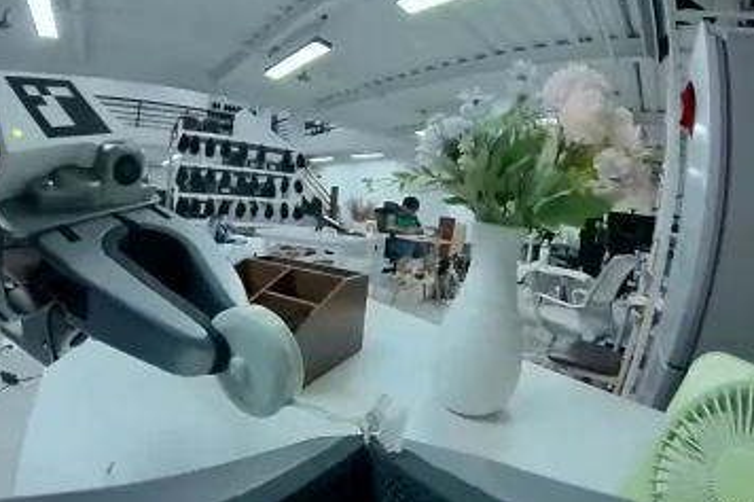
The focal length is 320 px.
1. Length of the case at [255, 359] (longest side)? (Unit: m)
Maybe 0.047 m.
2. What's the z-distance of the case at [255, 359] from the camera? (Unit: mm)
About 126 mm from the camera.
